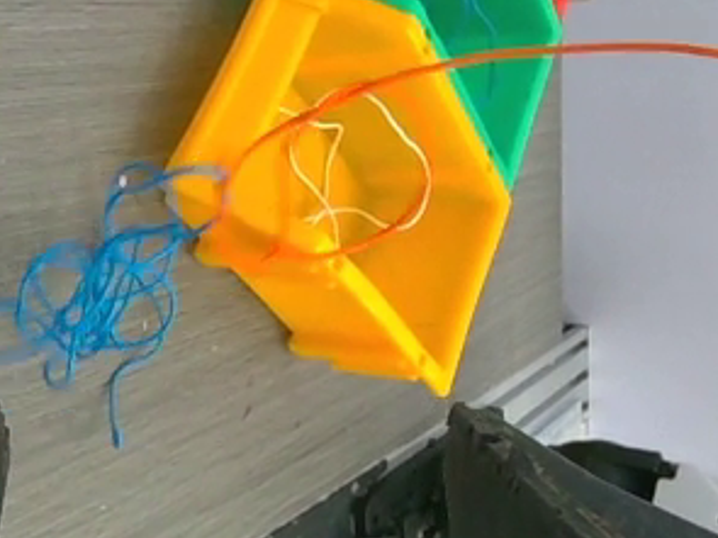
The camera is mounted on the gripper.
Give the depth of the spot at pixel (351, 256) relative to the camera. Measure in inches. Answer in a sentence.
The range from the camera to the spot at pixel (351, 256) is 20.9 inches.
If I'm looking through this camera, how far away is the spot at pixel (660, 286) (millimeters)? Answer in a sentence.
The camera sees the spot at pixel (660, 286) at a depth of 858 millimeters.
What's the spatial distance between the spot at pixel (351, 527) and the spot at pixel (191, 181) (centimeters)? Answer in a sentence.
The spot at pixel (191, 181) lies at a distance from the spot at pixel (351, 527) of about 27.2 centimeters.
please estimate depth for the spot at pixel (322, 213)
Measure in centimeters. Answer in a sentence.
The spot at pixel (322, 213) is at a depth of 48.6 centimeters.
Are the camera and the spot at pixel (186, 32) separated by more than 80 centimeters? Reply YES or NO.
NO
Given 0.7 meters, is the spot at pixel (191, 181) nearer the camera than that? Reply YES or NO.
YES
